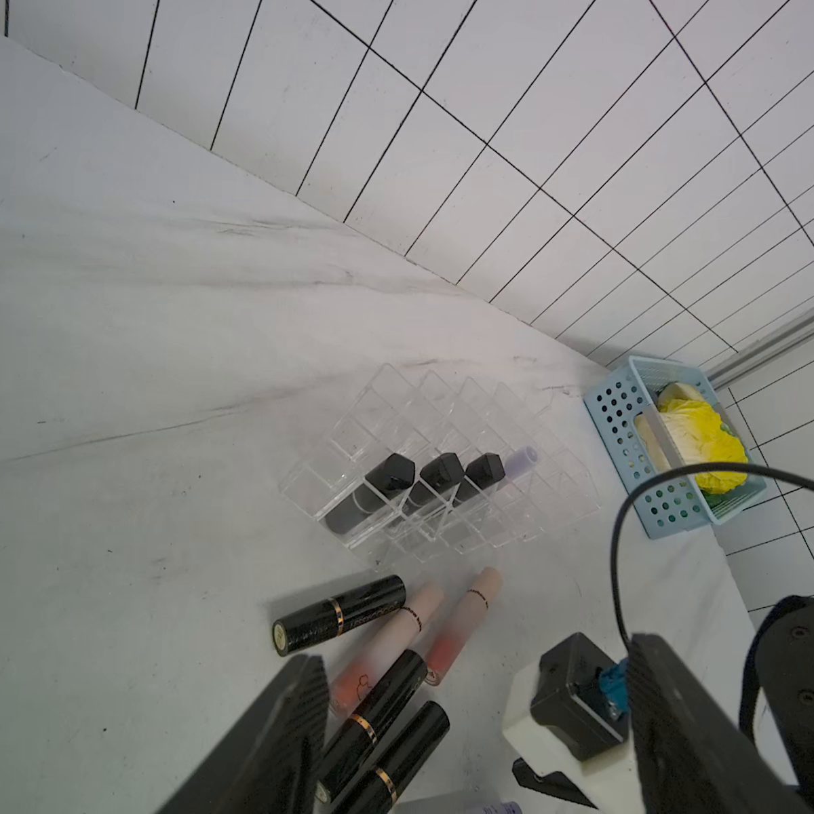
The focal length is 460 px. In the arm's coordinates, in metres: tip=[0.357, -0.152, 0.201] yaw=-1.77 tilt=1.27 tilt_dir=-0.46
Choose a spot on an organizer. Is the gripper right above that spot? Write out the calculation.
Organizer: at (425, 419)
Spot straight below the gripper: (186, 749)
Error right in the image ≈ 0.117 m
Error up in the image ≈ 0.230 m
Image right, in the arm's axes = (cos(yaw), sin(yaw)) = (cos(-1.77), sin(-1.77)) = (-0.198, -0.980)
Image up, in the arm's axes = (-sin(yaw), cos(yaw)) = (0.980, -0.198)
Move = error right × image right + error up × image up = 0.117 × (-0.198, -0.980) + 0.230 × (0.980, -0.198) = (0.202, -0.160) m
New position = tip + move = (0.357, -0.152) + (0.202, -0.160) = (0.559, -0.312) m
Length of the move = √(0.202² + (-0.160)²) = 0.258 m
Lined up (within 0.02 m)? 0.258 ≥ 0.02, so no
